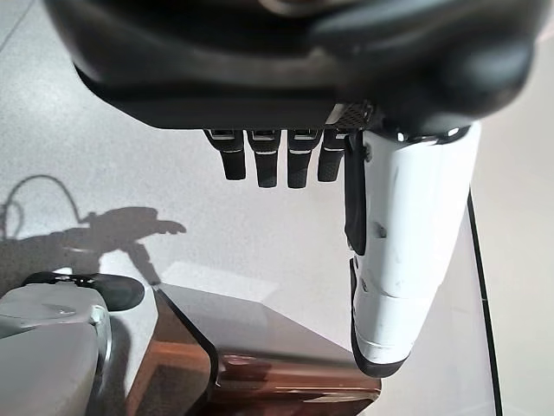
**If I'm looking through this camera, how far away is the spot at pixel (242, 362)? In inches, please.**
10.8 inches

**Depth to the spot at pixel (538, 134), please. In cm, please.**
140.9 centimetres

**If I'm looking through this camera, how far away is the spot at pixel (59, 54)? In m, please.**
0.568 metres

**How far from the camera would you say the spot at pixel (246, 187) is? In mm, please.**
764 millimetres

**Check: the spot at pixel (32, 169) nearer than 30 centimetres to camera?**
No

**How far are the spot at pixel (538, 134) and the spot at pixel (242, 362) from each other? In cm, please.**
182.9 centimetres

